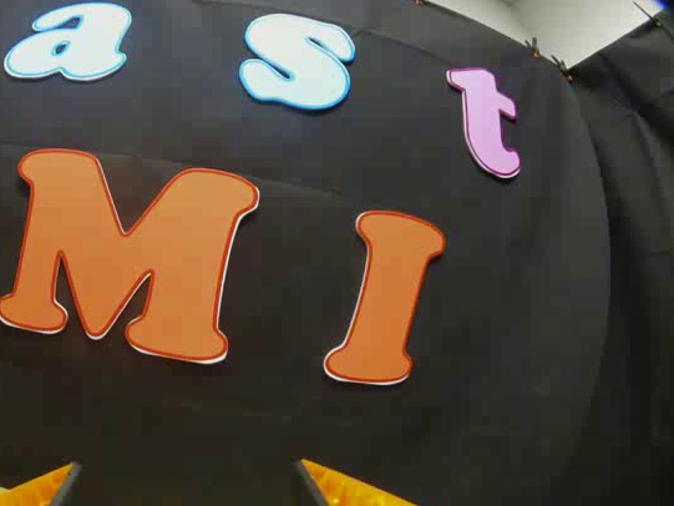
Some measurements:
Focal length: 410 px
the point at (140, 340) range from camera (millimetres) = 501
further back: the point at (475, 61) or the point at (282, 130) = point at (475, 61)
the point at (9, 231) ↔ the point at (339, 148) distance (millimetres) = 527
